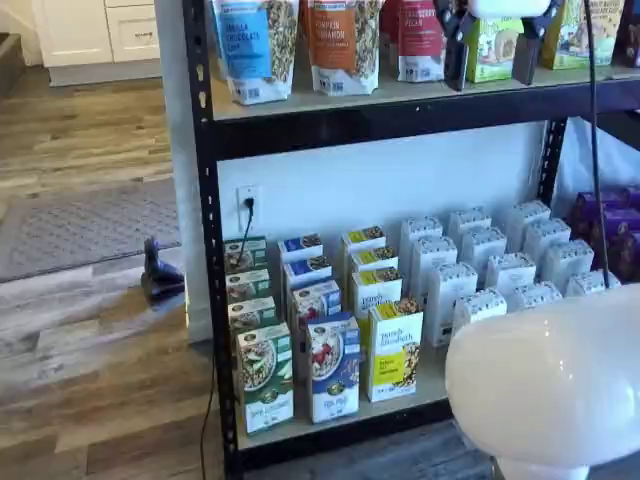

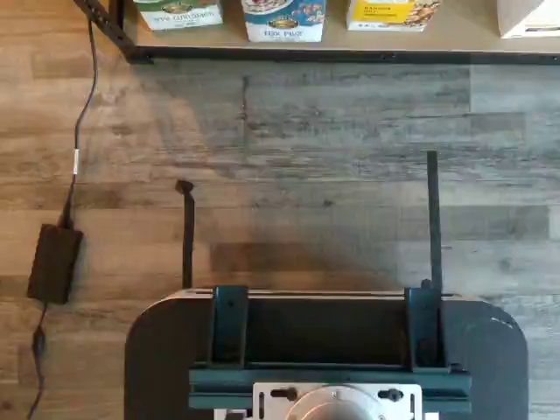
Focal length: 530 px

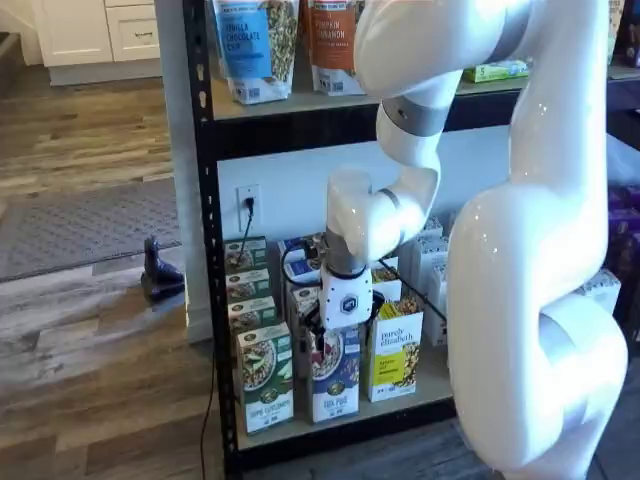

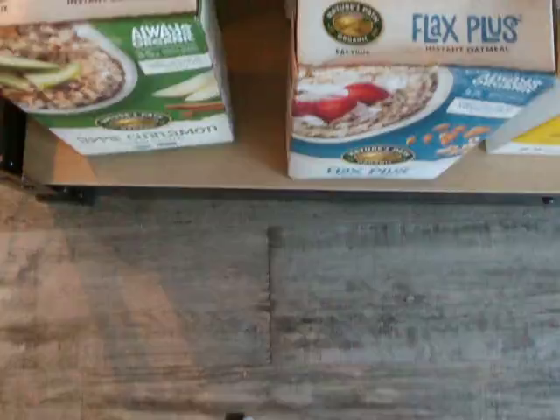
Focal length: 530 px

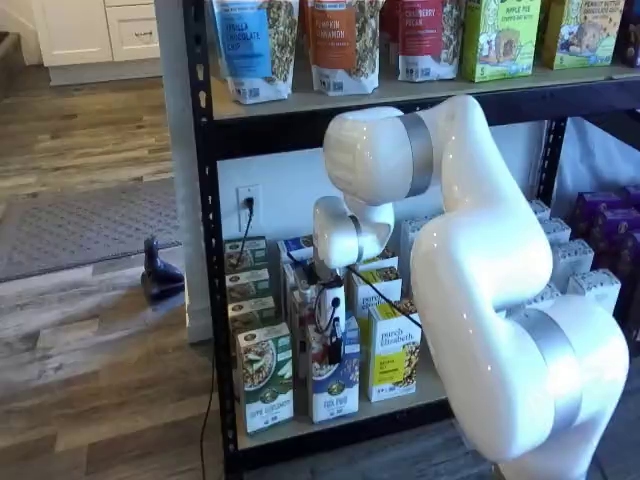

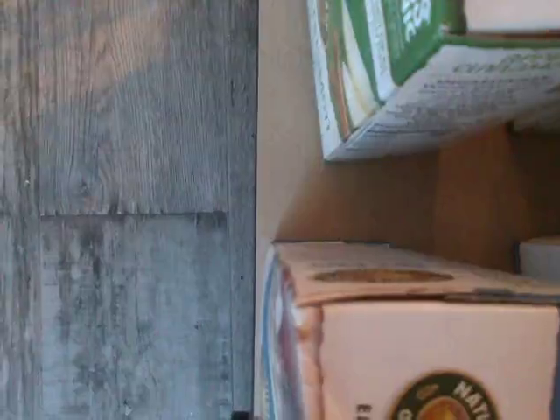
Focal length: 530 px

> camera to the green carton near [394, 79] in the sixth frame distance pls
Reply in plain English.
Approximately 12.2 cm.
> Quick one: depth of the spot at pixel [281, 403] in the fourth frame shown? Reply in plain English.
That's 50.3 cm.
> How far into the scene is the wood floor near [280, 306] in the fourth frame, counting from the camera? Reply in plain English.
The camera is 51.2 cm from the wood floor near [280, 306] in the fourth frame.
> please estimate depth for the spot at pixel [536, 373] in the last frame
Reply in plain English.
The spot at pixel [536, 373] in the last frame sits about 9.5 cm away.
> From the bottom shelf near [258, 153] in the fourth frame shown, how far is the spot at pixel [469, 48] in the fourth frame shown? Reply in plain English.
I get 22.5 cm.
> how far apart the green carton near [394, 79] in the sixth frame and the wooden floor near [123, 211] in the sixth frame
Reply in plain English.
I get 28.8 cm.
